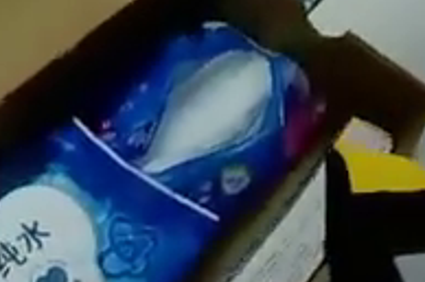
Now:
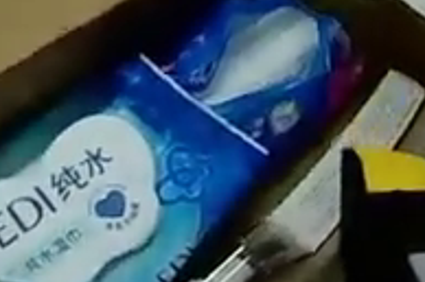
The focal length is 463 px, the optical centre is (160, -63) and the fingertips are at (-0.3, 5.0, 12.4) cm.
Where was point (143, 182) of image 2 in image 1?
[84, 257]
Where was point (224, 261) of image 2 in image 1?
out of view
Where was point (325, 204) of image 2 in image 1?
[280, 278]
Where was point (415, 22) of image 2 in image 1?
[380, 65]
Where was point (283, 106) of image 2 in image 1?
[232, 168]
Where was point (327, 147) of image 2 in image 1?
[285, 211]
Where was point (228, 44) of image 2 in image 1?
[170, 98]
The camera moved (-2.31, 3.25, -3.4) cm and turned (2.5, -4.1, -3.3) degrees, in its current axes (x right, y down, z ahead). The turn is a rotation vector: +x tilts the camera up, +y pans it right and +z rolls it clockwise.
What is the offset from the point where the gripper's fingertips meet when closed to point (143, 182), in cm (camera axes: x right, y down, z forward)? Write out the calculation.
In image 1: (84, 257)
Lens distortion: too large to triangulate
Estimated depth: about 20.4 cm
Right of the camera: about -0.8 cm
Down from the camera: about 12.0 cm
From the fingertips = (right, down, depth) - fingertips = (-0.8, 12.0, 20.4) - (-0.3, 5.0, 12.4) = (-0.5, 7.0, 8.0) cm
Would the fingertips close on that exact spot? no
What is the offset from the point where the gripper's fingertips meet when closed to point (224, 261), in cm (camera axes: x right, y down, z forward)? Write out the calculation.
In image 1: out of view, so can't triangulate
Estimated depth: about 18.9 cm
Right of the camera: about 3.2 cm
Down from the camera: about 16.3 cm
From the fingertips = (right, down, depth) - fingertips = (3.2, 16.3, 18.9) - (-0.3, 5.0, 12.4) = (3.5, 11.3, 6.5) cm
Would the fingertips close on that exact spot? no
